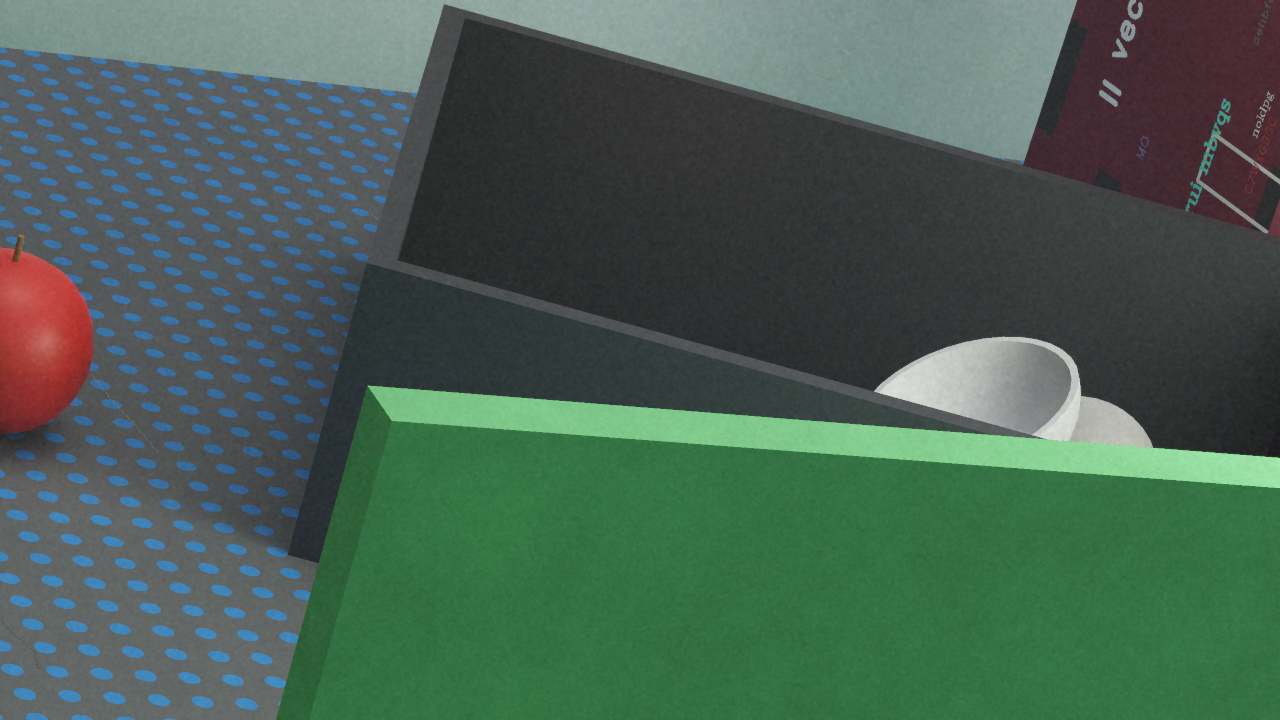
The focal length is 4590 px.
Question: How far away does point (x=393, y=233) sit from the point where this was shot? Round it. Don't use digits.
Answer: one hundred sixty-seven centimetres

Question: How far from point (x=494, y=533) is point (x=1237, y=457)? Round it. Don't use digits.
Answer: twenty-four centimetres

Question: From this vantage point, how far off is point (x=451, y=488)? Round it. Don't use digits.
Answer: one hundred twenty-two centimetres

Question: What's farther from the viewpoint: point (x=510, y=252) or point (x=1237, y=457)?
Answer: point (x=510, y=252)

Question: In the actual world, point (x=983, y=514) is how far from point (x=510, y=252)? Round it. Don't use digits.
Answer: sixty-eight centimetres

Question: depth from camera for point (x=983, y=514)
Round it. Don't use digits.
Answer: one hundred twenty-nine centimetres

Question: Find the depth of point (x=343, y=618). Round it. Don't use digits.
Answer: one hundred twenty-two centimetres

